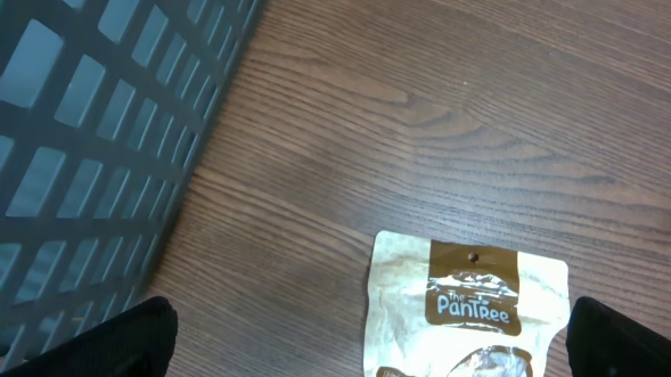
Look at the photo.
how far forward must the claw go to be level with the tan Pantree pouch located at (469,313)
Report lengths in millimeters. 134 mm.
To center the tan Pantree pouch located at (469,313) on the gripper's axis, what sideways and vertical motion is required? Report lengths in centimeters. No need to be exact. Go 8 cm right and 13 cm down.
